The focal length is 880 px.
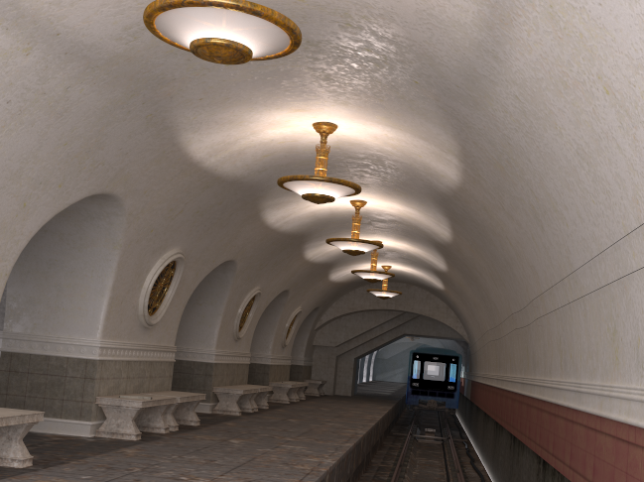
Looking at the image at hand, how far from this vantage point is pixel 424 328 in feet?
104

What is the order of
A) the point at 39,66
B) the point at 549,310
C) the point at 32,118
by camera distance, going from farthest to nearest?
1. the point at 549,310
2. the point at 32,118
3. the point at 39,66

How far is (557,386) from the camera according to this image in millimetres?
9236

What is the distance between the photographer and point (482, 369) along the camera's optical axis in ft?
76.4

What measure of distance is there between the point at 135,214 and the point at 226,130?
1.61m

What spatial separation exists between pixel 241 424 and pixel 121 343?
363cm

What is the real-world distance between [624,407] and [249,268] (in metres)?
11.7

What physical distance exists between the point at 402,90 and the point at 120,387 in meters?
6.09

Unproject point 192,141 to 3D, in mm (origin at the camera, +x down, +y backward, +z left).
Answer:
(-1136, -10197, 1483)

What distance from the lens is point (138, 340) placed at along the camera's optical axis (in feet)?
41.6

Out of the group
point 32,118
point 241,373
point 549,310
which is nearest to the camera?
point 32,118

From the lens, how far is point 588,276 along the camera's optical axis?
23.4 ft

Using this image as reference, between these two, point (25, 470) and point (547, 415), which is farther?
point (547, 415)

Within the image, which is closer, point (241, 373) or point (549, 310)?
point (549, 310)

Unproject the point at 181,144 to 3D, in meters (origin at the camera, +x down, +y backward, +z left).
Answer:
(-1.09, -10.10, 1.59)

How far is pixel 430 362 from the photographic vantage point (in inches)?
1404

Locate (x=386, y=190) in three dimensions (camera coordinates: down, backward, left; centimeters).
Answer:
(-79, -1397, -103)

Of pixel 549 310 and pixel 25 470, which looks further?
pixel 549 310

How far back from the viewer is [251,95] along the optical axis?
30.8ft

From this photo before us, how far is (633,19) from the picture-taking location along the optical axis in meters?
4.06

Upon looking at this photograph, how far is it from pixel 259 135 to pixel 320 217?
5882 millimetres

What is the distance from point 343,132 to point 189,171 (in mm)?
1974

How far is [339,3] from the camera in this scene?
688cm
